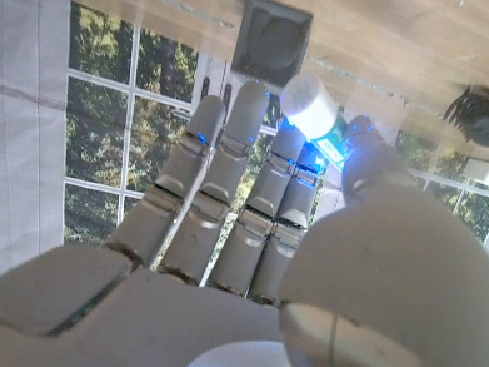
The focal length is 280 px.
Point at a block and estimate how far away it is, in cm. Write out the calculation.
Location: (273, 40)
Endpoints: (239, 32), (304, 53)
Span in pixels = √((304 − 239)² + (53 − 32)²) = 68 px
True span ≈ 5.4 cm
Distance from the camera = focal length × true span ÷ span in pixels = 280 × 5.4 ÷ 68 = 22.2 cm
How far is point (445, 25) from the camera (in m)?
0.17
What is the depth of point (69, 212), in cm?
61.1
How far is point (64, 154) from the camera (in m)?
0.57
